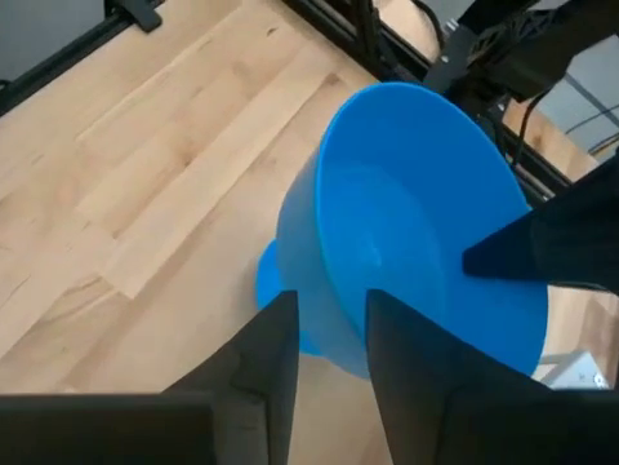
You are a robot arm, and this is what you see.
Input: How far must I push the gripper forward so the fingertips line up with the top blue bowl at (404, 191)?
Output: Something like 101 mm.
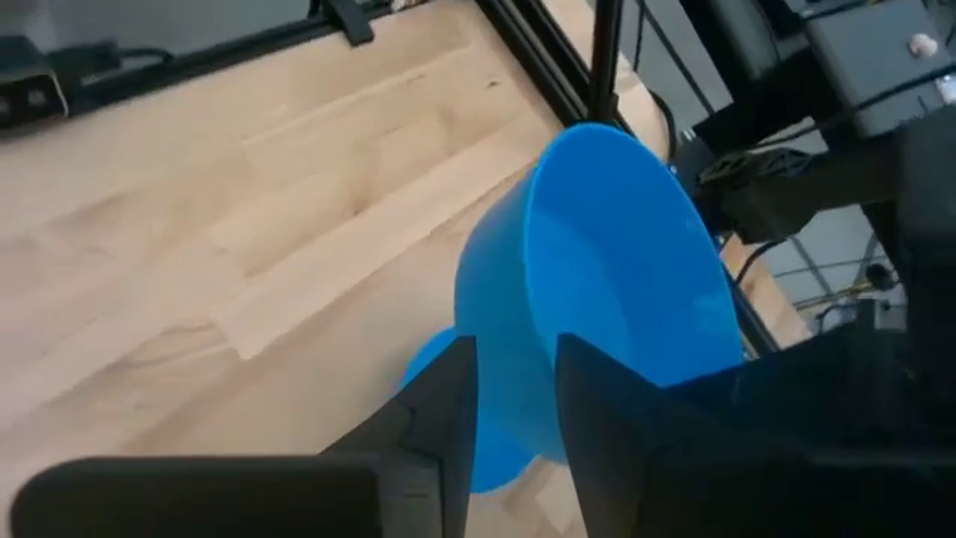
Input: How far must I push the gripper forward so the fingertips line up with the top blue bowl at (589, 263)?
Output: Something like 101 mm.
